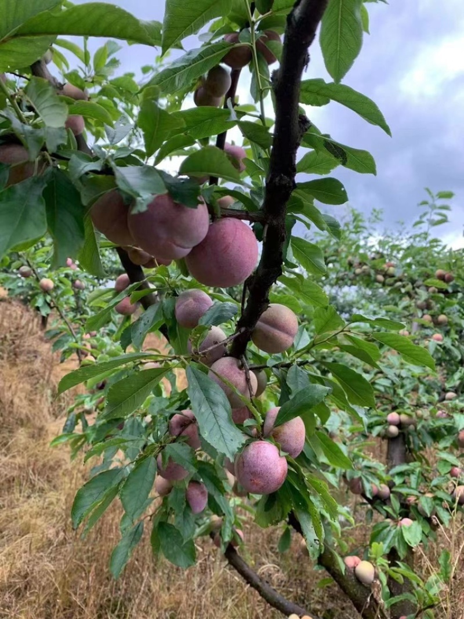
Longest visible extent of the green leaf seen at (213, 413)? Reply in plain English.
In the real world, the longest dimension of the green leaf seen at (213, 413) is about 0.078 m.
Depth reading at the green leaf seen at (213, 413)? Reply in plain English.
The z-distance from the camera to the green leaf seen at (213, 413) is 0.464 m.
